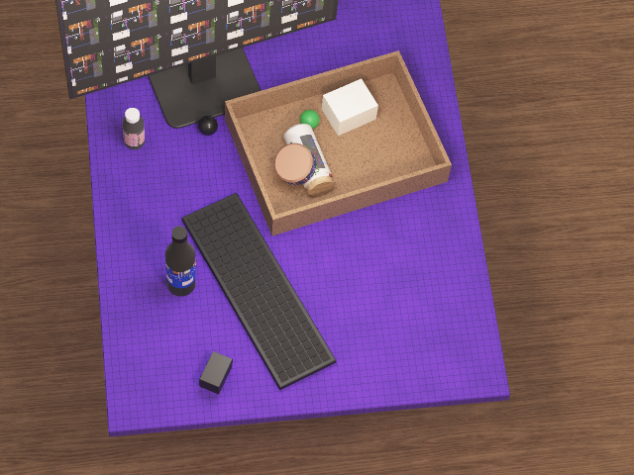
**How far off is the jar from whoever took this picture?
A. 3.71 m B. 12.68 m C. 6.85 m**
A

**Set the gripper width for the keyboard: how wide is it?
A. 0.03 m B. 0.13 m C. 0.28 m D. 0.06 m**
B

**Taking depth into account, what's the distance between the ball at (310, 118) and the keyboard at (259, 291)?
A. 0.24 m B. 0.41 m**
B

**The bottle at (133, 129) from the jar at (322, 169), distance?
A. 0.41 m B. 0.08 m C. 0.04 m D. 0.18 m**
A

